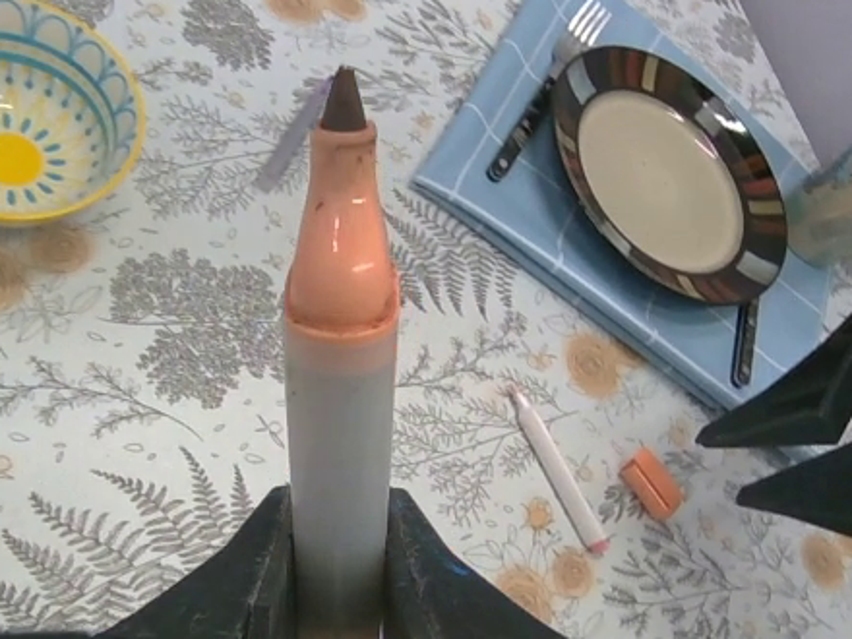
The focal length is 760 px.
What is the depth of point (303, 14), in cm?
50.1
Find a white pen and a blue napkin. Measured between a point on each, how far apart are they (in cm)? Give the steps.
White pen: at (531, 425), depth: about 45.8 cm
Blue napkin: at (527, 213), depth: about 51.5 cm
Difference in the image plane: about 14.3 cm
Depth difference = 51.5 - 45.8 = 5.7 cm
Straight-line distance = sqrt(difference in the image plane^2 + depth difference^2) = sqrt(14.3^2 + 5.7^2) = 15.4 cm
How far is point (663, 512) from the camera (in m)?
0.467
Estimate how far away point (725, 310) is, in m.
0.569
